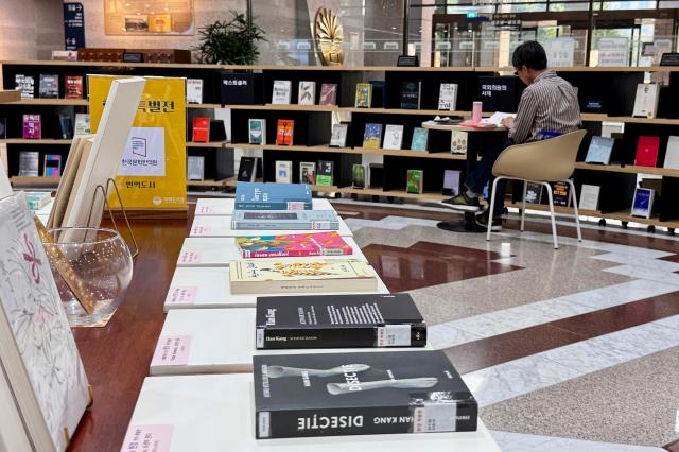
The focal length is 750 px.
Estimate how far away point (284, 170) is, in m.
7.65
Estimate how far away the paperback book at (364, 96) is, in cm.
717.2
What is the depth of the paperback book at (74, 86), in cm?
787.5
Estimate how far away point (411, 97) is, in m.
7.03
